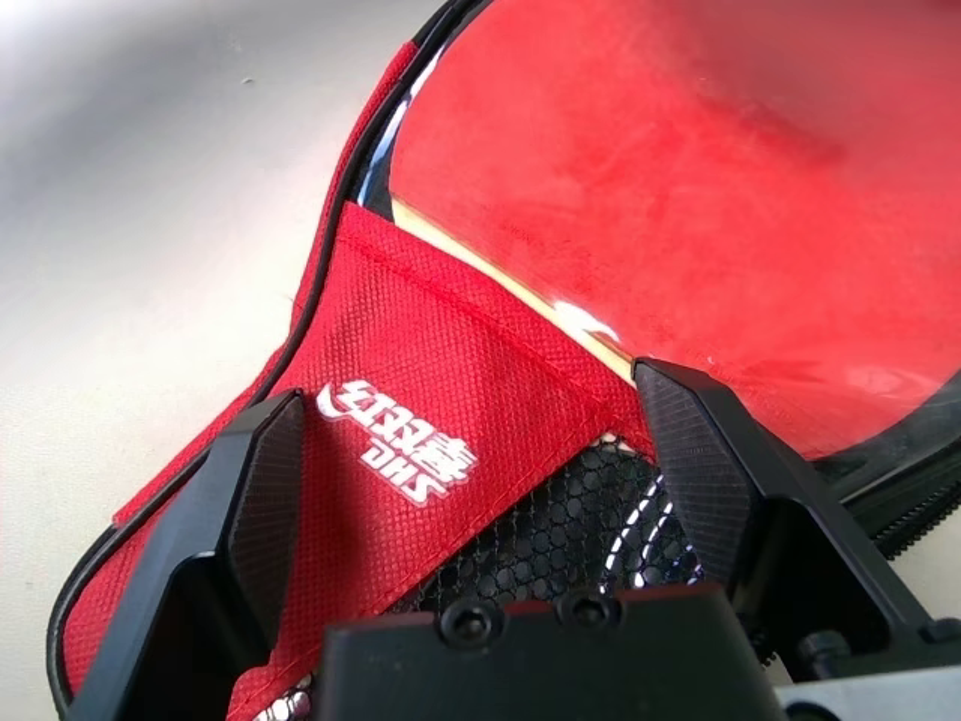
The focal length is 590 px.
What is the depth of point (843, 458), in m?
0.126
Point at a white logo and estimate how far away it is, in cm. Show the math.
Pixel: (418, 458)
Edges: (318, 398), (457, 483)
Span in the image = √((457 - 318)² + (483 - 398)²) = 163 px
Actual span ≈ 3.8 cm
Distance from the camera = focal length · actual span / span in the image = 590 · 3.8 / 163 = 13.8 cm
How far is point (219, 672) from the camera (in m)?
0.086
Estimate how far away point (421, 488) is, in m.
0.130
